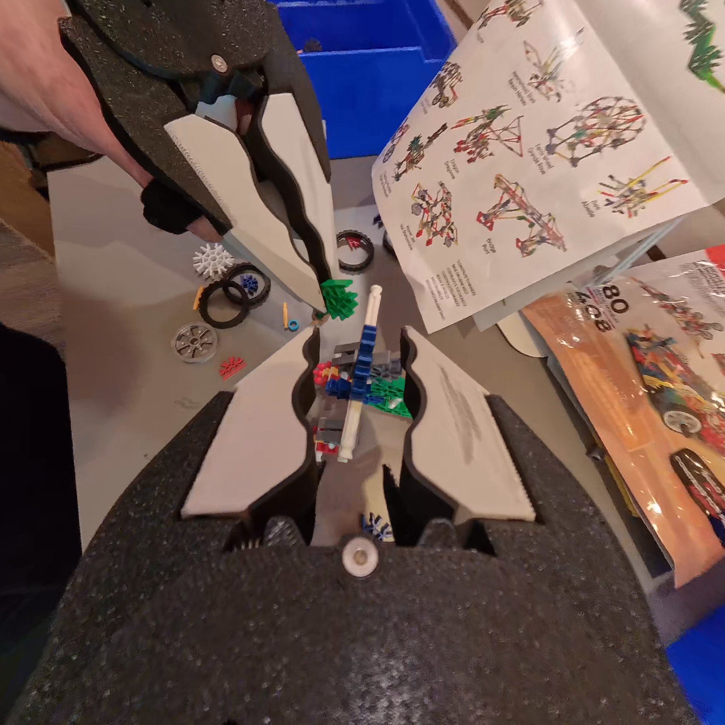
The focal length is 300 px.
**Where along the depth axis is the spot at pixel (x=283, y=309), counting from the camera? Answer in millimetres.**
Looks like 282 mm.

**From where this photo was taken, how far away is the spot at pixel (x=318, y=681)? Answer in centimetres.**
That's 3.9 cm.

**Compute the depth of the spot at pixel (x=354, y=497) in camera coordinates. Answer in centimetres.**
Its depth is about 23.6 cm.

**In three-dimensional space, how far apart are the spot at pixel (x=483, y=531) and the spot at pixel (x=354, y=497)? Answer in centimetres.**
roughly 19.2 cm

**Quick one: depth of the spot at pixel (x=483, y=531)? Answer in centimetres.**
The spot at pixel (x=483, y=531) sits about 6.1 cm away.

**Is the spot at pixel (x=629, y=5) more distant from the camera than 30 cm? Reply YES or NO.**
NO

